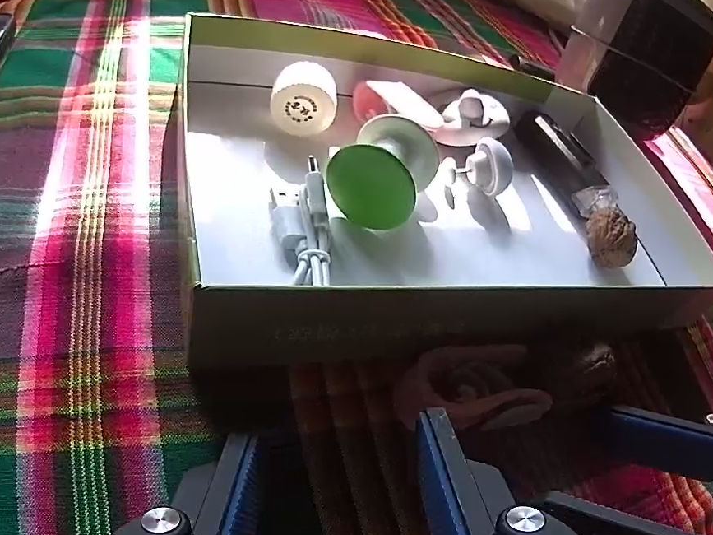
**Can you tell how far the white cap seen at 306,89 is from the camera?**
~0.187 m

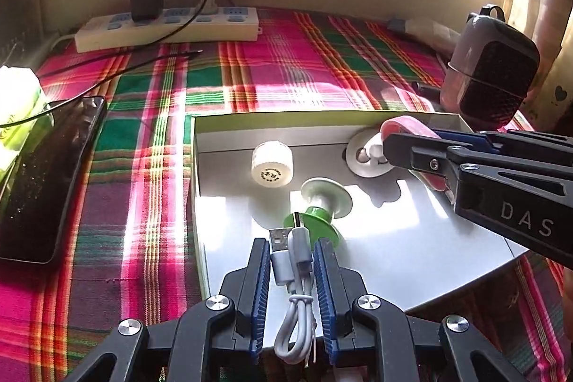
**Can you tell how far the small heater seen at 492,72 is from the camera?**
~0.250 m

